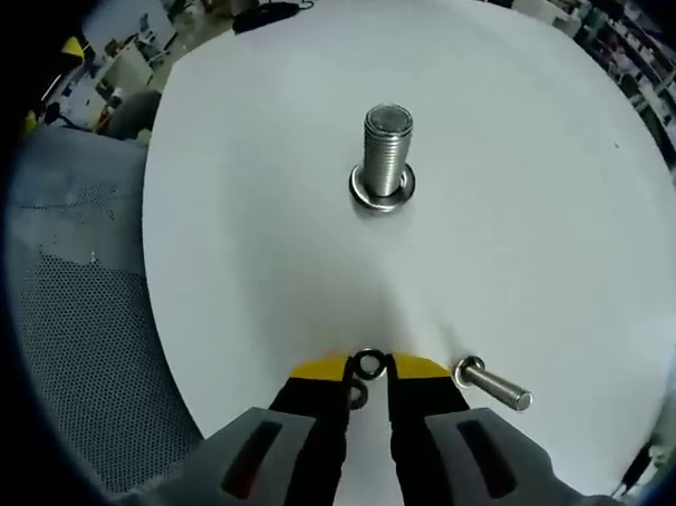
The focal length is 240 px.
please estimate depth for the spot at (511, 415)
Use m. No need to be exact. 0.10m
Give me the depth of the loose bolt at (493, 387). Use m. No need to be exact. 0.07m
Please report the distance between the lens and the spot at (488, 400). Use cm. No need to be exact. 11cm
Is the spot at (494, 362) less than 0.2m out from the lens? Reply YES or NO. YES
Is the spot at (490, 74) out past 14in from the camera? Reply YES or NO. NO
